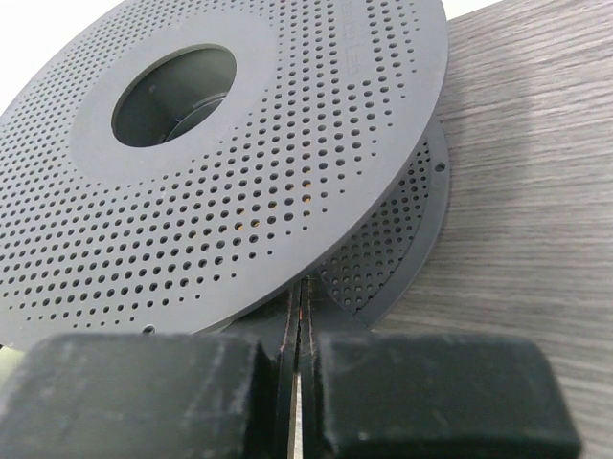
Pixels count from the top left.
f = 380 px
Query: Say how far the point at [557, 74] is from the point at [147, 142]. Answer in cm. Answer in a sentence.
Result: From the point at [557, 74] to the point at [147, 142] it is 17.4 centimeters.
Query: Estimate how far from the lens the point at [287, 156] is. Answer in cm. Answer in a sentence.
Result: The point at [287, 156] lies at roughly 10.5 centimeters from the camera.
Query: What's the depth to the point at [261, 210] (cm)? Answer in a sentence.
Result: The estimated depth of the point at [261, 210] from the camera is 9.8 centimeters.
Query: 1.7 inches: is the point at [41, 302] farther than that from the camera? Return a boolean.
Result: True
